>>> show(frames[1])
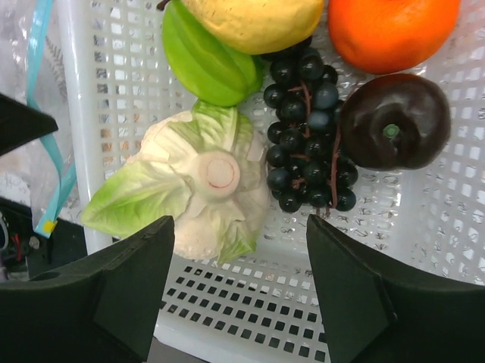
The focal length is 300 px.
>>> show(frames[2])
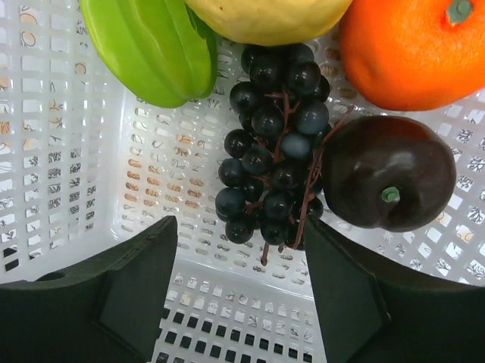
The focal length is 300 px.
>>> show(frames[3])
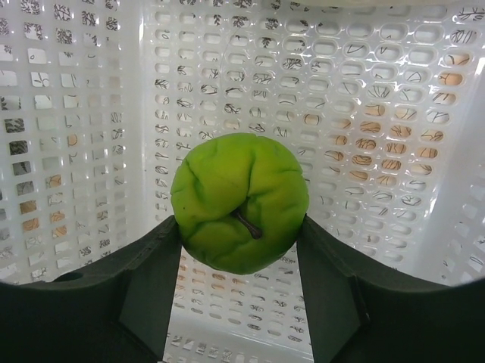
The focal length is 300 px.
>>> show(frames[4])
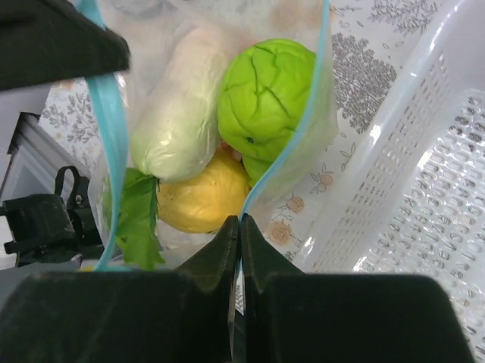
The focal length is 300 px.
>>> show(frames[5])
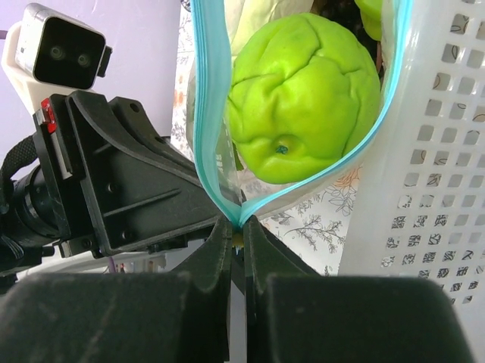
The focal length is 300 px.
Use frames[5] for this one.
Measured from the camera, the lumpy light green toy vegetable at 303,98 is 0.113 metres away.
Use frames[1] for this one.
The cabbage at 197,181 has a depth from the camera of 0.192 metres.
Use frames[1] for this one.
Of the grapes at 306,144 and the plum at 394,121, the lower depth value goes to the plum.
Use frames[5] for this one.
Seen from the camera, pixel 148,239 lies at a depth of 0.160 metres.
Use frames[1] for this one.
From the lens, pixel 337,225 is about 0.254 metres away.
